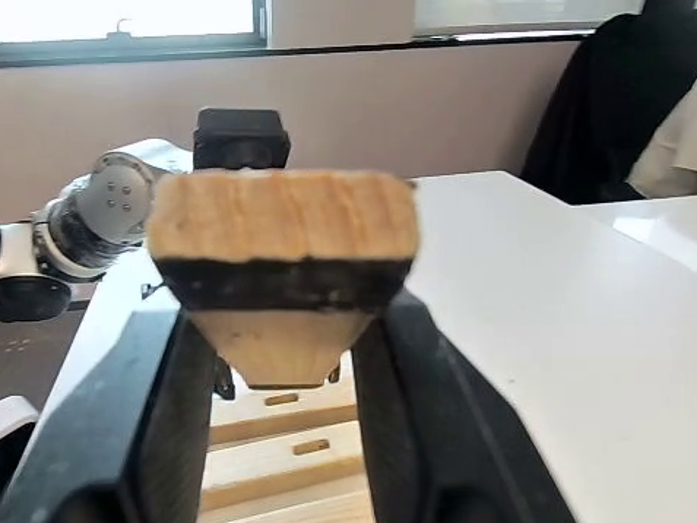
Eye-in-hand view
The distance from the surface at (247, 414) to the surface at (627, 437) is 302 millimeters.
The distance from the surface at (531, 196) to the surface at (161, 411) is 862 millimeters.
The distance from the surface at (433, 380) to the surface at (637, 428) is 400 millimeters.
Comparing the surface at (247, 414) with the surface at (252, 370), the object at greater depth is the surface at (247, 414).
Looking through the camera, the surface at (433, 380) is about 68 millimeters away.
